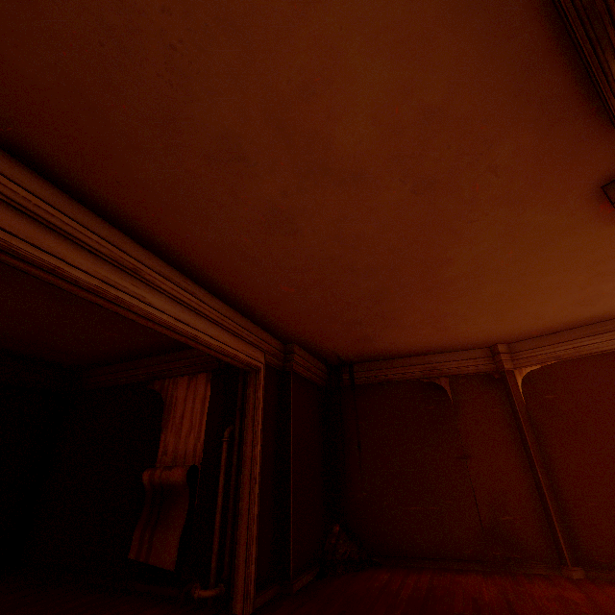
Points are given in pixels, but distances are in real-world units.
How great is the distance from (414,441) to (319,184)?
575 cm

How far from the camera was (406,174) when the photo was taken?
2.68 m

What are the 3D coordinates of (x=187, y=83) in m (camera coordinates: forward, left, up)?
(2.02, 0.78, 1.47)

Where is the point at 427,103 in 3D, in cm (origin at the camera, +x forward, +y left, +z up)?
(216, -84, 144)

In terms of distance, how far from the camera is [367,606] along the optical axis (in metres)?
3.98

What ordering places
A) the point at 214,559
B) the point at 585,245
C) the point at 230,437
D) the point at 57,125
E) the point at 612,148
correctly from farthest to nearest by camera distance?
the point at 230,437 > the point at 214,559 > the point at 585,245 > the point at 612,148 > the point at 57,125

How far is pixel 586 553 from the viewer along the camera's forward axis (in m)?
4.89

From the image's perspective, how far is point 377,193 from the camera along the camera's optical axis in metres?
2.87

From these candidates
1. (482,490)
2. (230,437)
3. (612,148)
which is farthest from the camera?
(482,490)

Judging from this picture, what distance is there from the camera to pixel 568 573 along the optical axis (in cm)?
483

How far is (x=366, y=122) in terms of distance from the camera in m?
2.27

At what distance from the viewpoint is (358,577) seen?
5.07 m

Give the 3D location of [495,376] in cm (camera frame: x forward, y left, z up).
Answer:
(648, -396, -145)

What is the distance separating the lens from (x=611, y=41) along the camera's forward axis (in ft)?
4.97

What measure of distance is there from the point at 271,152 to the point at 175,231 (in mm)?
1423

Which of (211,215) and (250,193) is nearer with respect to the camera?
(250,193)

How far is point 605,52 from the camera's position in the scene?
5.25 feet

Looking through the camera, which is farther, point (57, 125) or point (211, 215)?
point (211, 215)

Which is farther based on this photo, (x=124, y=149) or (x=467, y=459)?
(x=467, y=459)

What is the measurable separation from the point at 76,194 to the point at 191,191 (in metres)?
1.05

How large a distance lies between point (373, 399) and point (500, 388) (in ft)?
8.52

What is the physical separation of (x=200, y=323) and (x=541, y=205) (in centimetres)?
409

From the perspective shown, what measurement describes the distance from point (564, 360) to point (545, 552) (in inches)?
129
